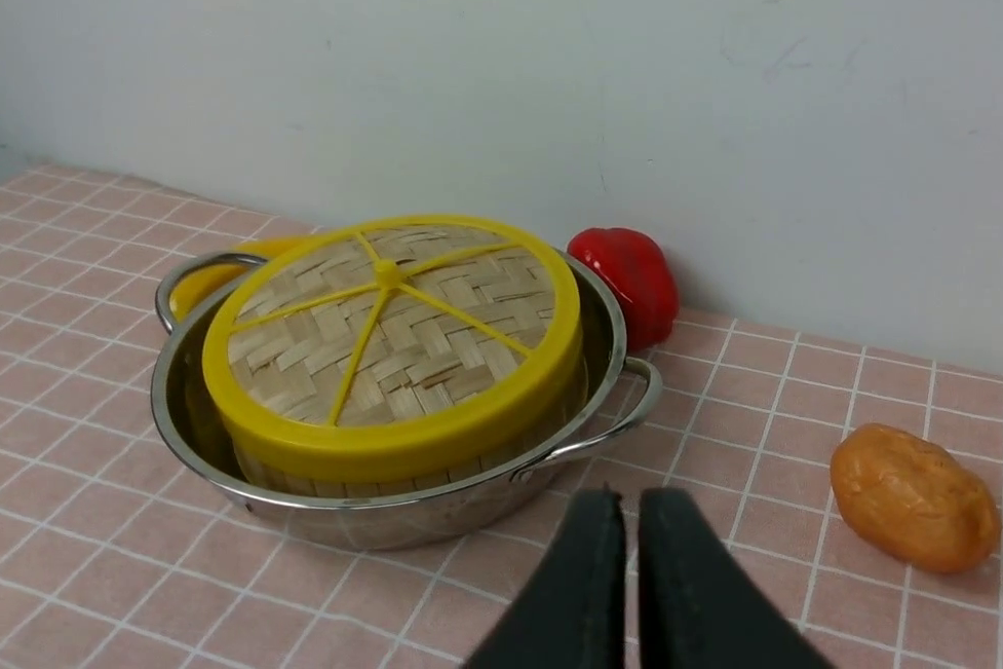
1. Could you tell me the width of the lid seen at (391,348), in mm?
215 millimetres, roughly.
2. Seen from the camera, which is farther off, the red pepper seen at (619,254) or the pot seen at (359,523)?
The red pepper is further.
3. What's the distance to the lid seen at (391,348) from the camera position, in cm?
52.5 centimetres.
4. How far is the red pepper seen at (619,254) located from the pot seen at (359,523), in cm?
It's about 27.5 centimetres.
